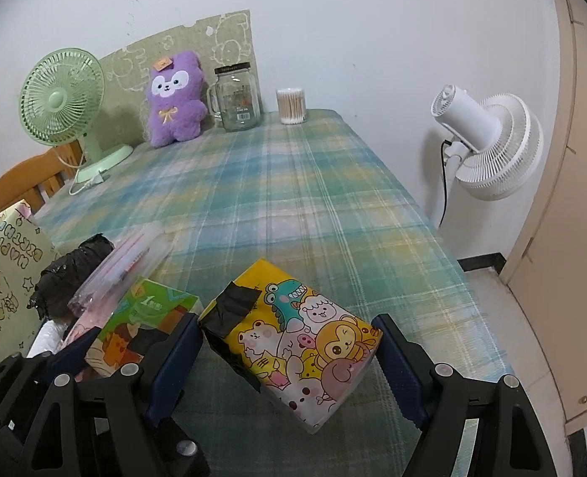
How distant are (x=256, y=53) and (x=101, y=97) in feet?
1.163

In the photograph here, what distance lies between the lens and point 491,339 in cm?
11.4

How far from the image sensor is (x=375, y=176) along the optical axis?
27.6 cm

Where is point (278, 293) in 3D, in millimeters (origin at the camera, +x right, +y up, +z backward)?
(-7, -25, -114)

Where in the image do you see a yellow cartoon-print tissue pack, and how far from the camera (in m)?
(298,338), 0.097 m

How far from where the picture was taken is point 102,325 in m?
0.137

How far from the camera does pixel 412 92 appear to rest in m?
0.542

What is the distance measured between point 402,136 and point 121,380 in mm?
738

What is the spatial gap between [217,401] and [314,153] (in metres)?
0.311

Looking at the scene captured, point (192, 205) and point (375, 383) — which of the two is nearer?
point (375, 383)

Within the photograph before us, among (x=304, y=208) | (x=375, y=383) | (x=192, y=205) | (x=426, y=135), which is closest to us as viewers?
(x=375, y=383)

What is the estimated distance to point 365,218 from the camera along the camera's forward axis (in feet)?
0.711

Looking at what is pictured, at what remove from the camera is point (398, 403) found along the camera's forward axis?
7.3 cm

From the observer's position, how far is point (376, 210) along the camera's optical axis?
225 mm

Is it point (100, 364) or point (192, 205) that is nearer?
point (100, 364)

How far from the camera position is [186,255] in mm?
201

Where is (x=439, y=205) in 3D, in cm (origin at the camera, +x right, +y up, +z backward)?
(38.9, 9.1, -60.8)

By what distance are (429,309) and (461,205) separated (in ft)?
2.754
